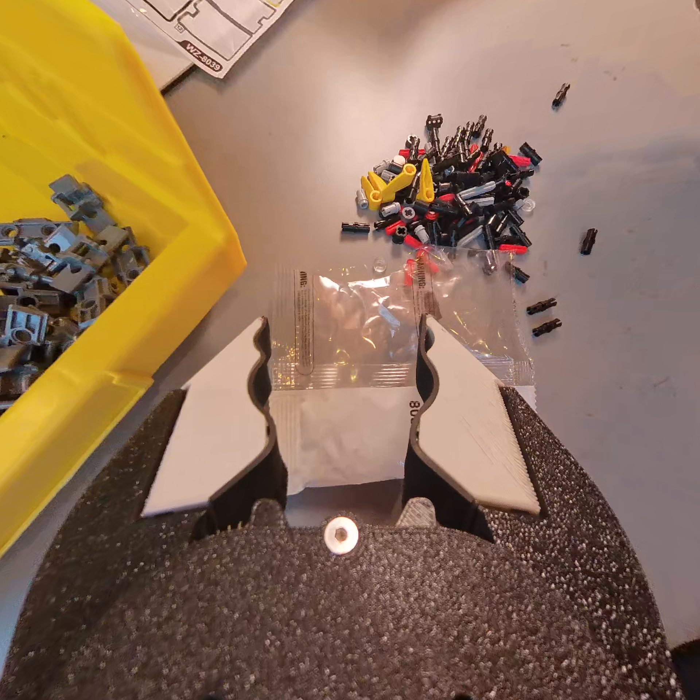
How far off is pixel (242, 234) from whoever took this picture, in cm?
16.2
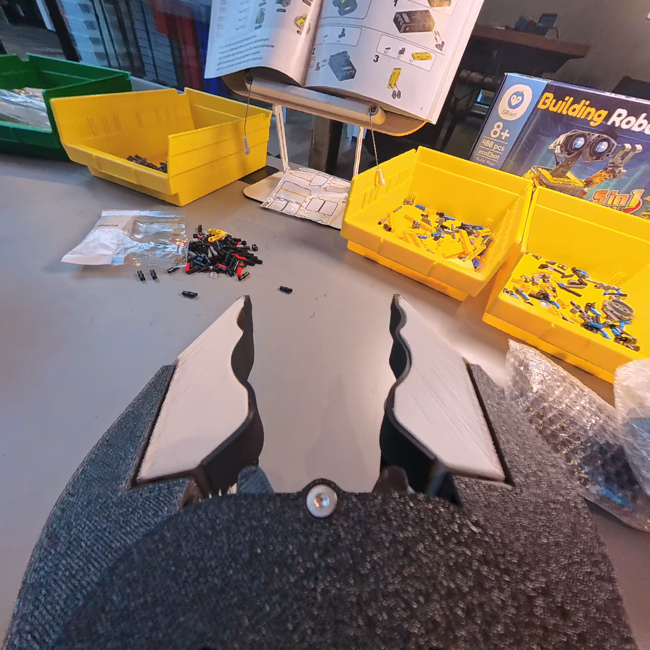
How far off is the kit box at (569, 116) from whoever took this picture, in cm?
40.7
